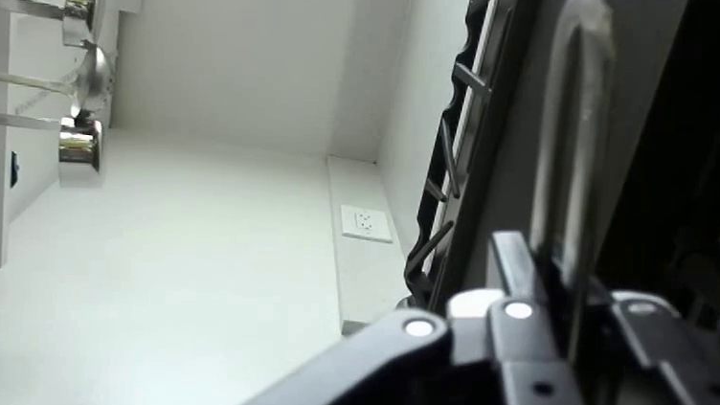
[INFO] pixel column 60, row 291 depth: 832mm.
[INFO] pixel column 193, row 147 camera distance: 1413mm.
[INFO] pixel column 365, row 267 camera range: 1003mm.
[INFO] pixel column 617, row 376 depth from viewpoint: 112mm.
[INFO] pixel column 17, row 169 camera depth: 864mm.
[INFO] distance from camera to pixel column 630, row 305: 126mm.
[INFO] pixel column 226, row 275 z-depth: 943mm.
